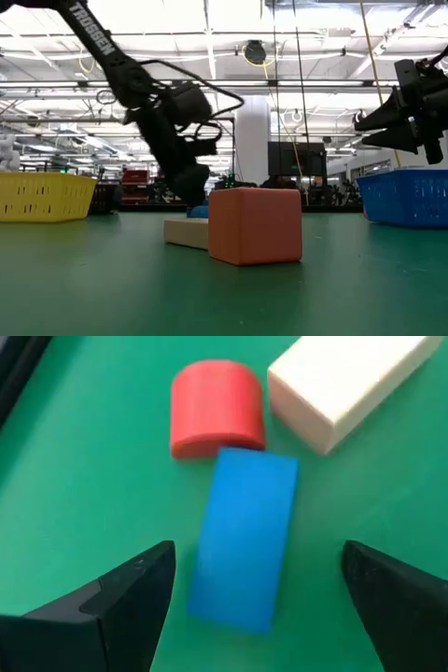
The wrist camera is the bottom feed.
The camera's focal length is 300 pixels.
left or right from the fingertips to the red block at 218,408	Left.
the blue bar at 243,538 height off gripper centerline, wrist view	0.6in up.
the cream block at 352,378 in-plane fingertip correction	1.0in to the right and 2.4in up.
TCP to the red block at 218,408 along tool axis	0.5in.
